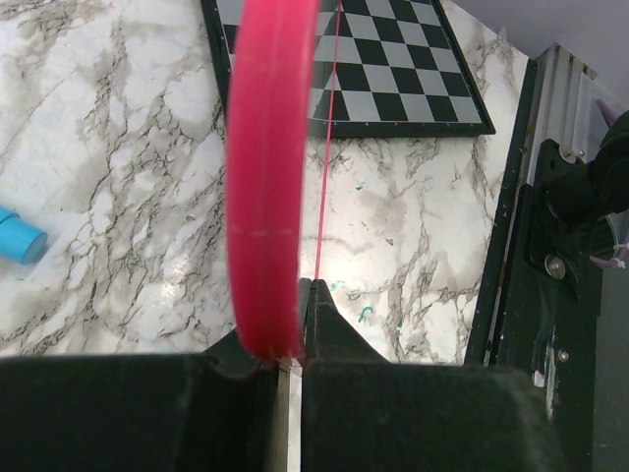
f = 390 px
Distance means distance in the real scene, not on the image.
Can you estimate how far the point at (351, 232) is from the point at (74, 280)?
8.8 inches
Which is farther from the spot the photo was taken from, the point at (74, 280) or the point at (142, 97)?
The point at (142, 97)
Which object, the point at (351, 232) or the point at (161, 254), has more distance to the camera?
The point at (351, 232)
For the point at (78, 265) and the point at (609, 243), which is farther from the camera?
The point at (609, 243)
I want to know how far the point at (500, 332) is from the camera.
15.1 inches
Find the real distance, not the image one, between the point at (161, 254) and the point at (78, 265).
2.2 inches
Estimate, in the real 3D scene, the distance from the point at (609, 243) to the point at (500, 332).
9.5 inches
